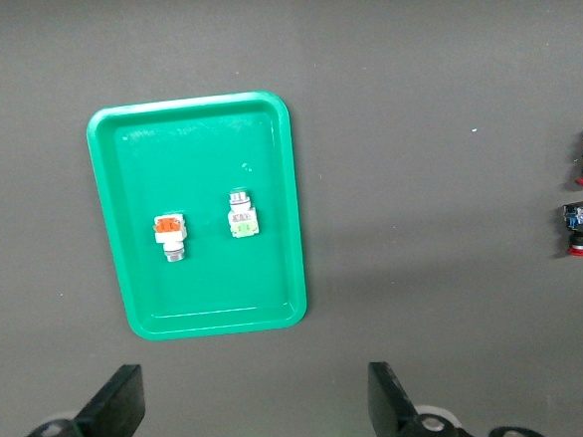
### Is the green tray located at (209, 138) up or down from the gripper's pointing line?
Up

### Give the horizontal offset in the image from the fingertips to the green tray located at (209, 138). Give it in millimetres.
Left 89mm

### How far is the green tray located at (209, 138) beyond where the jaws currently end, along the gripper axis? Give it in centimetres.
37.7cm

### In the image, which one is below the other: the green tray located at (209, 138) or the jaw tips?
The jaw tips

